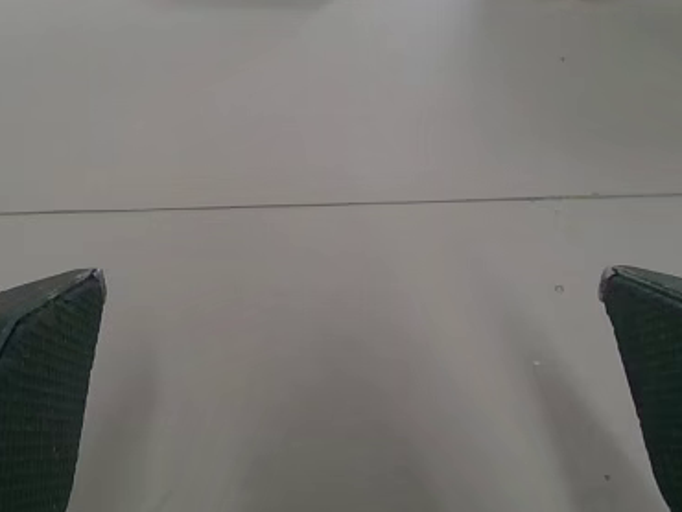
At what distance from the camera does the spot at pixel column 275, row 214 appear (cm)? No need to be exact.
Approximately 18 centimetres
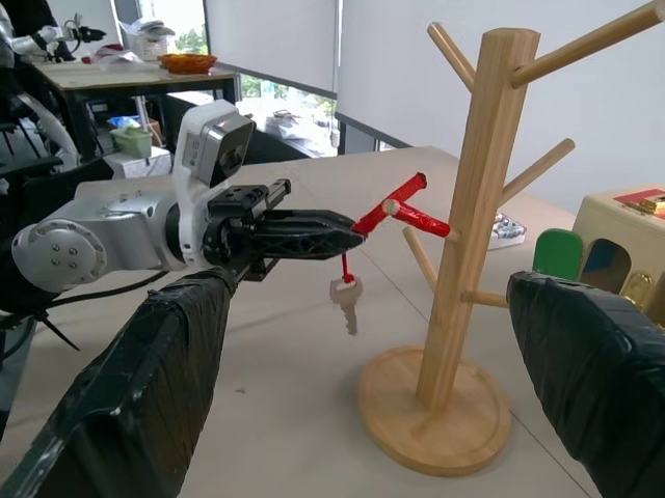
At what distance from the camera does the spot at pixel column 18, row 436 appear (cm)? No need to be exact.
Approximately 30 centimetres
